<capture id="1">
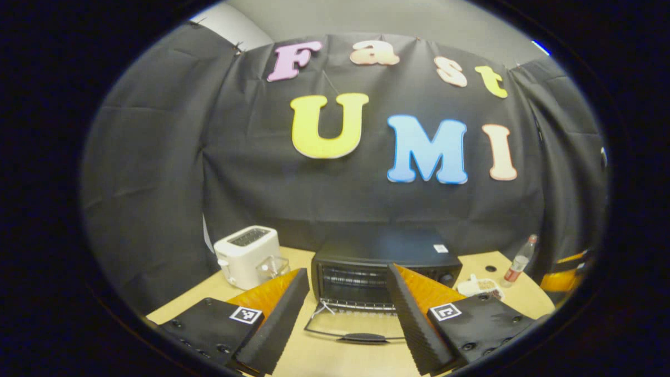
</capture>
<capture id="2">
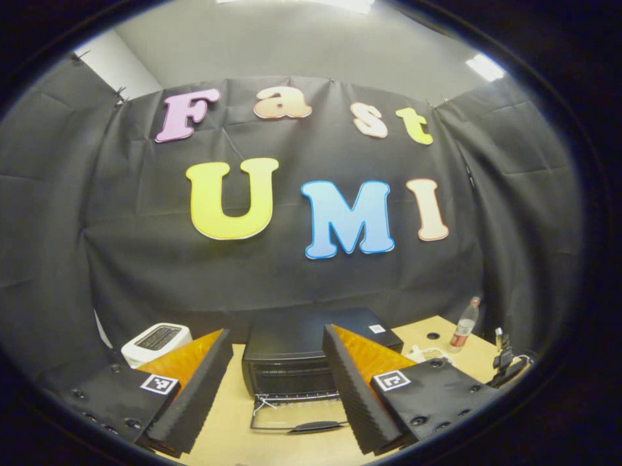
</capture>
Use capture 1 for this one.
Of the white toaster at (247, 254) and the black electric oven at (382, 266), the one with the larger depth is the white toaster.
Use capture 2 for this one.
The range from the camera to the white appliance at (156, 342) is 14.0 inches.
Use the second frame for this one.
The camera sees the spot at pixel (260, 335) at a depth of 17.0 inches.
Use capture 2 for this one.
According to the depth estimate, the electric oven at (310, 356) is 13.5 inches from the camera.
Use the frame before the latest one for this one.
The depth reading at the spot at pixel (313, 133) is 27.7 inches.
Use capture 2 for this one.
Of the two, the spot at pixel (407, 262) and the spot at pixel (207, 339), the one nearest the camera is the spot at pixel (207, 339).
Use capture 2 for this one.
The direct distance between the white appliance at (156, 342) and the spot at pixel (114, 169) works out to 31.4 inches.
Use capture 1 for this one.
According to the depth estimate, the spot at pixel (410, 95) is 24.2 inches from the camera.
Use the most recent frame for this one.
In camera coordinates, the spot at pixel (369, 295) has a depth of 30.4 inches.
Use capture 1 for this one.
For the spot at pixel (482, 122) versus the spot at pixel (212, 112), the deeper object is the spot at pixel (212, 112).
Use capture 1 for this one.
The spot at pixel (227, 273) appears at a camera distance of 15.9 inches.
